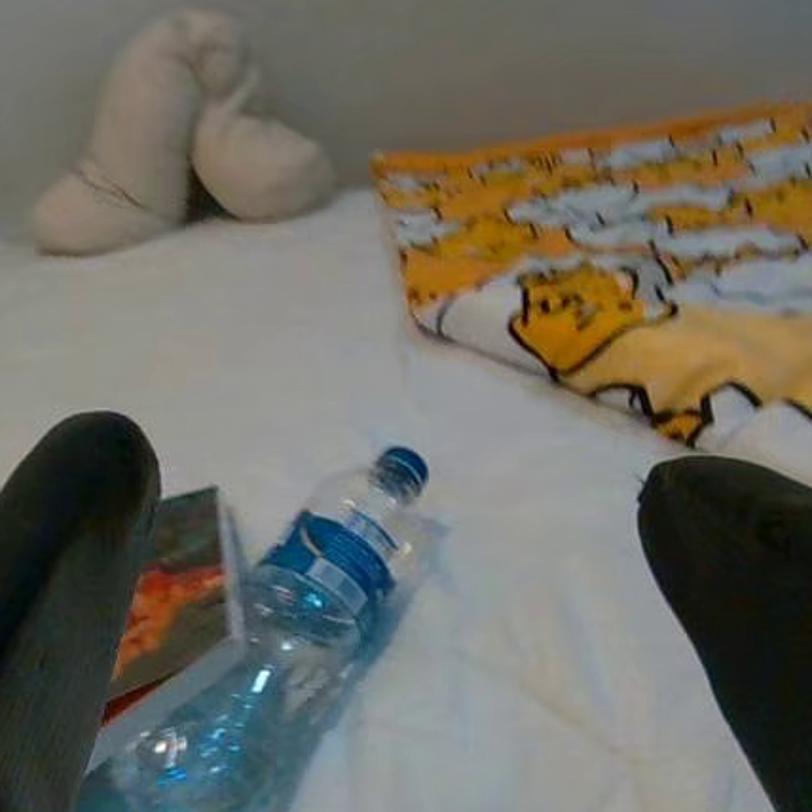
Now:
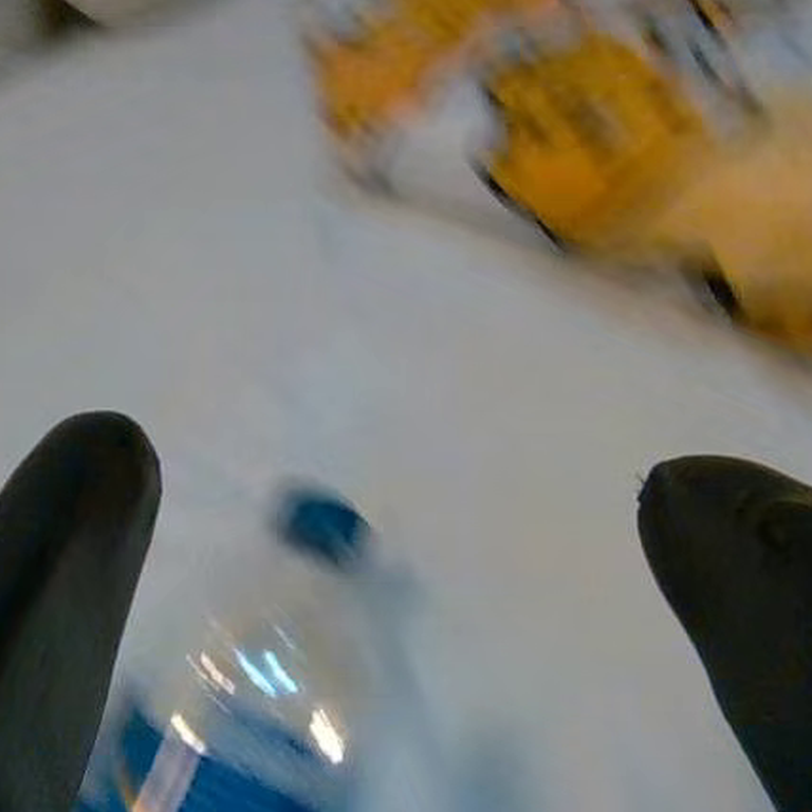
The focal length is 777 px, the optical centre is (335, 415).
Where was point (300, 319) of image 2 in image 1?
[381, 399]
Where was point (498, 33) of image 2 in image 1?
[529, 258]
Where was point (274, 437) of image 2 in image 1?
[361, 453]
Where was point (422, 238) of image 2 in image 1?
[465, 365]
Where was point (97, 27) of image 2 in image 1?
[230, 218]
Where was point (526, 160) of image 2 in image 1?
[538, 320]
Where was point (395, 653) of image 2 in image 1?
[432, 547]
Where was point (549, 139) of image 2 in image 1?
[553, 312]
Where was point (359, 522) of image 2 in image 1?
[423, 469]
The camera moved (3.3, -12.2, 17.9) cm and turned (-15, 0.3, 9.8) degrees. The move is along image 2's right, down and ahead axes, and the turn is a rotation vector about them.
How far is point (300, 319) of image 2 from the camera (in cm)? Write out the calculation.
In image 1: (381, 399)
Lens distortion: small
With the camera's turn undone = (381, 399) rotated by (15, -0.3, -9.8) degrees = (357, 183)
Shift in y = 183 - 319 = -136 px
Pixels from centre = 183 - 415 = -232 px
Depth = (focal length * move down - pixels from centre * move ahead) / shift = (777 * (-12.2) - (-232) * 17.9) / (-136) = (-9479.4 - (-4152.8)) / (-136) = -5326.6 / (-136) = 39.2 cm
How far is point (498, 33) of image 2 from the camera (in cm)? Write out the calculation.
In image 1: (529, 258)
Lens distortion: small
With the camera's turn undone = (529, 258) rotated by (15, -0.3, -9.8) degrees = (493, -5)
Shift in y = -5 - 33 = -38 px
Pixels from centre = -5 - 415 = -420 px
Depth = (focal length * move down - pixels from centre * move ahead) / shift = (777 * (-12.2) - (-420) * 17.9) / (-38) = (-9479.4 - (-7518)) / (-38) = -1961.4 / (-38) = 51.6 cm
